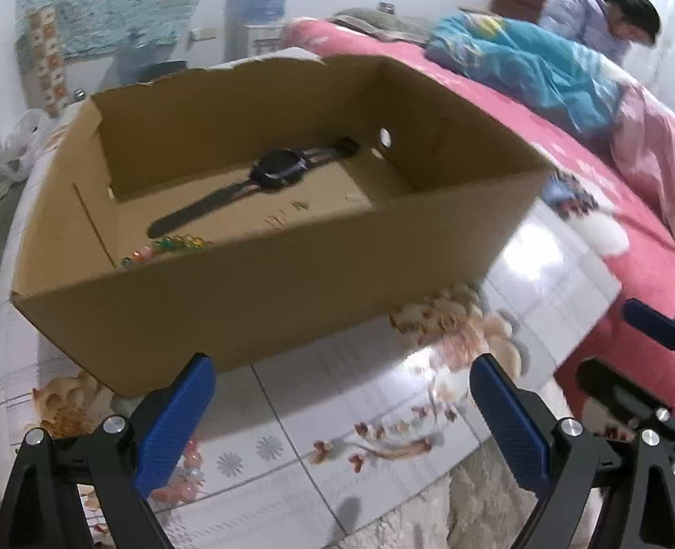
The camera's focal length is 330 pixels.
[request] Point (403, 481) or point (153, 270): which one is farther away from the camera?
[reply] point (403, 481)
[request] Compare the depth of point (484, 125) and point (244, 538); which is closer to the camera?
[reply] point (244, 538)
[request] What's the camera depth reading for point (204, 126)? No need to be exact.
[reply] roughly 10 inches
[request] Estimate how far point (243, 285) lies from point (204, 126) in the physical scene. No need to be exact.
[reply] roughly 9 inches
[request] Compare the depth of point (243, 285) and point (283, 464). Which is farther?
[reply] point (283, 464)
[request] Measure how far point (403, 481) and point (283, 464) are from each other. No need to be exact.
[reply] roughly 3 inches
